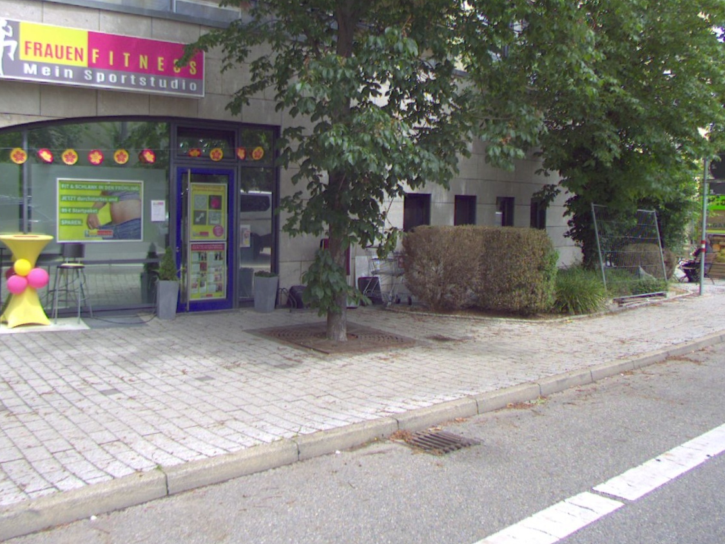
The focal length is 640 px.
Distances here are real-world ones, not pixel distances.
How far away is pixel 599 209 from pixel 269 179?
7.17m

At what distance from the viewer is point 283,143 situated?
28.0ft

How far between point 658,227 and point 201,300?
12.2 meters

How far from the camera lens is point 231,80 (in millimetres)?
9611

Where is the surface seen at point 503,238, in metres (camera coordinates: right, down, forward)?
(2.27, -0.54, 10.71)

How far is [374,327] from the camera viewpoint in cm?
917

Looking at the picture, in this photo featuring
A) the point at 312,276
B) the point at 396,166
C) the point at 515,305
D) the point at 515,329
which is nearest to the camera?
the point at 396,166

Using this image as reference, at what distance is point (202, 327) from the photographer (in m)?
8.51

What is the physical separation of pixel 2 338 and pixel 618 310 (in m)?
10.2

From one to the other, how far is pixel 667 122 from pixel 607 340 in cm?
516

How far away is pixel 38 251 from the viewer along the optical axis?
26.1ft

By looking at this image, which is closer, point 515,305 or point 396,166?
point 396,166

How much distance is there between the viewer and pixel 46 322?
8.05 meters

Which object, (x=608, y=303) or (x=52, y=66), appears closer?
(x=52, y=66)

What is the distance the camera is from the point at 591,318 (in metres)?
11.1

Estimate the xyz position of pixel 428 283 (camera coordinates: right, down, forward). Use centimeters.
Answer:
(106, 18, 1076)

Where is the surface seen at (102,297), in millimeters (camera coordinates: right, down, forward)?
(-4394, 423, 10473)

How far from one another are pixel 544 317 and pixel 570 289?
141 cm

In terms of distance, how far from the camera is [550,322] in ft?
34.0

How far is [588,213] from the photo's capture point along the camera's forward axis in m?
14.0

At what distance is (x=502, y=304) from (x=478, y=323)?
1.06 metres

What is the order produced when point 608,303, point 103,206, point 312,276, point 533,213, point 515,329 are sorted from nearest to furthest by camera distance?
point 312,276
point 103,206
point 515,329
point 608,303
point 533,213

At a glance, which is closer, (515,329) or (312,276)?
(312,276)
